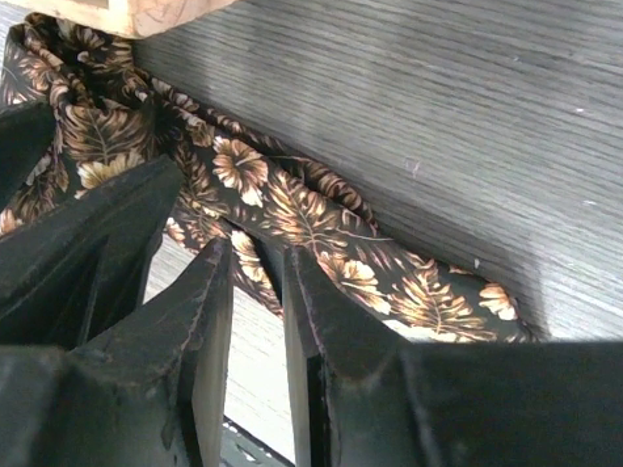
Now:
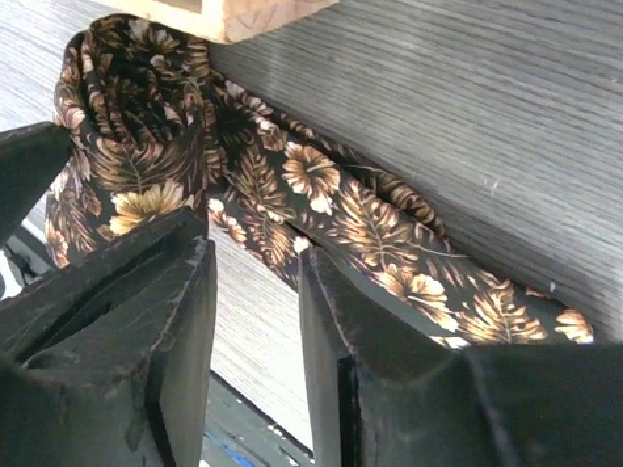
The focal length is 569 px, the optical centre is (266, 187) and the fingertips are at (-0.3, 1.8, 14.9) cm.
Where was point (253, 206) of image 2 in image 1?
[189, 203]
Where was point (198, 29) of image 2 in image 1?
[107, 25]
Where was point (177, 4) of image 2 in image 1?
[85, 1]
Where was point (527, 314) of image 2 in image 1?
[452, 291]
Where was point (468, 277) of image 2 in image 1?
[395, 259]
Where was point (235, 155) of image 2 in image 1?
[167, 153]
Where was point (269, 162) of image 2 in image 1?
[199, 158]
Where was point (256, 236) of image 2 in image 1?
[194, 234]
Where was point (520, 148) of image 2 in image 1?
[435, 130]
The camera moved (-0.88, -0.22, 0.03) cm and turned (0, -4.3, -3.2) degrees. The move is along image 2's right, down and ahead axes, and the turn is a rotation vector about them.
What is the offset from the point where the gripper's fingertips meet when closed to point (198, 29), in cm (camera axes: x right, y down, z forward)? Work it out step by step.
Match in image 1: (107, 25)
Lens distortion: small
Without the rotation = (107, 25) rotated by (0, 4.3, 3.2) degrees = (161, 20)
Parallax in x = 161 - 198 = -37 px
Pixels from centre = 161 - 266 = -105 px
Depth = (focal length * move right - pixels from centre * move ahead) / parallax = (569 * (-0.88) - (-105) * 0.03) / (-37) = (-500.72 - (-3.15)) / (-37) = -497.57 / (-37) = 13.4 cm
Right of the camera = (x - centre x) * depth / focal length = (198 - 266) * 13.4 / 569 = -1.6 cm
Down from the camera = (y - centre y) * depth / focal length = (29 - 187) * 13.4 / 569 = -3.7 cm
Offset = (right, down, depth) - fingertips = (-1.6, -3.7, 13.4) - (-0.3, 1.8, 14.9) = (-1.3, -5.5, -1.5) cm
Between the fingers? no
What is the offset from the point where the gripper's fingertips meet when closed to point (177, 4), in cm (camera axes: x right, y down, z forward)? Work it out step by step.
Match in image 1: (85, 1)
Lens distortion: small
Without the rotation = (85, 1) rotated by (0, 4.3, 3.2) degrees = (141, -4)
Parallax in x = 141 - 177 = -36 px
Pixels from centre = 141 - 266 = -125 px
Depth = (focal length * move right - pixels from centre * move ahead) / parallax = (569 * (-0.88) - (-125) * 0.03) / (-36) = (-500.72 - (-3.75)) / (-36) = -496.97 / (-36) = 13.8 cm
Right of the camera = (x - centre x) * depth / focal length = (177 - 266) * 13.8 / 569 = -2.2 cm
Down from the camera = (y - centre y) * depth / focal length = (4 - 187) * 13.8 / 569 = -4.4 cm
Offset = (right, down, depth) - fingertips = (-2.2, -4.4, 13.8) - (-0.3, 1.8, 14.9) = (-1.9, -6.2, -1.1) cm
Between the fingers? no
